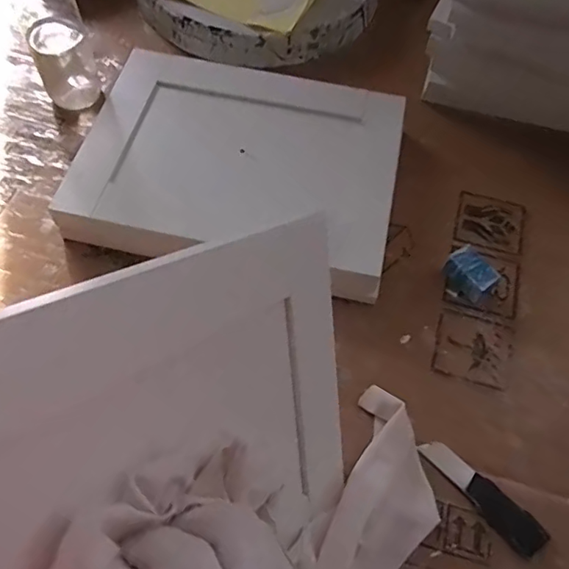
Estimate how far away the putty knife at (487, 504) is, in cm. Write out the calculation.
Edge pixels: (431, 442), (539, 551)
Actual span across the line of sight ≈ 11.4 cm
Span in pixels = sqrt((539 - 431)^2 + (551 - 442)^2) = 153 px
Focal length ≈ 540 px
Depth = focal length * actual span / span in pixels = 540 * 11.4 / 153 = 40.2 cm
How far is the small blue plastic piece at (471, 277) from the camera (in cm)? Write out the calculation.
Edge pixels: (450, 254), (489, 291)
Actual span across the line of sight ≈ 4.9 cm
Span in pixels = sqrt((489 - 450)^2 + (291 - 254)^2) = 54 px
Depth = focal length * actual span / span in pixels = 540 * 4.9 / 54 = 49.0 cm
